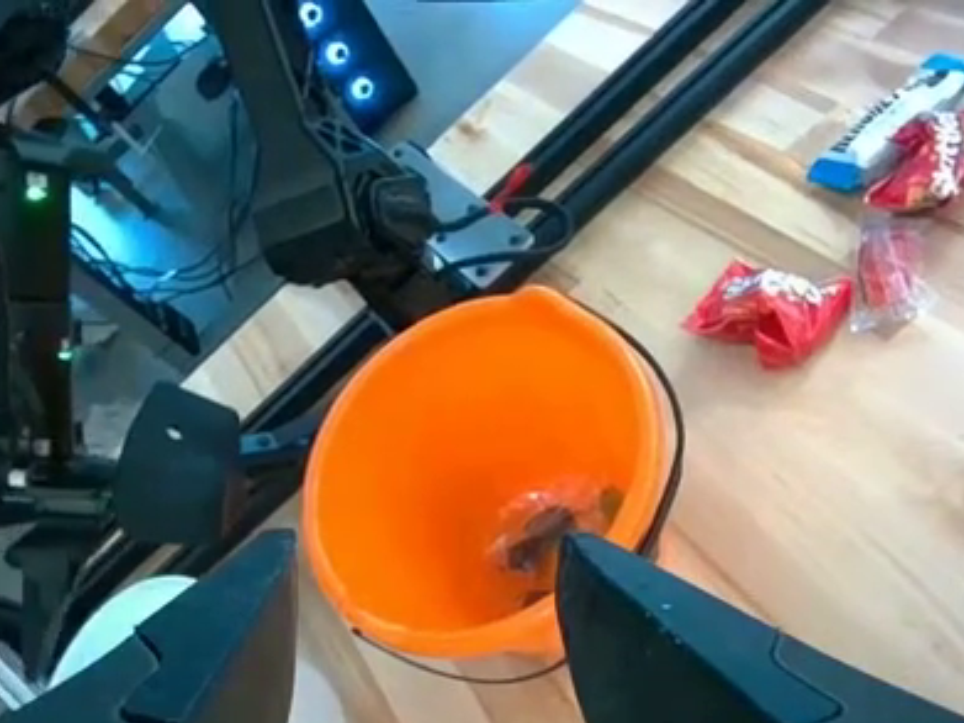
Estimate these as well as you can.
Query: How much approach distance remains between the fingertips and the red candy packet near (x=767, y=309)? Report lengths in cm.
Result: approximately 31.7cm
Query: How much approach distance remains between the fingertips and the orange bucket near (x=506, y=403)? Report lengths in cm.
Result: approximately 29.8cm
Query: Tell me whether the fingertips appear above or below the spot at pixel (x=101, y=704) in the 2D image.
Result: above
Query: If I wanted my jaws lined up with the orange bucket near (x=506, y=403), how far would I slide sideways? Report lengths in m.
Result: right 0.058m
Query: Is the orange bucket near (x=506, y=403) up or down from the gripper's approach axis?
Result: down
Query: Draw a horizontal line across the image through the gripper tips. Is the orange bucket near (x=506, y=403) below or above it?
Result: above
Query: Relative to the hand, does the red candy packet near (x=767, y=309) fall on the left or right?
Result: right
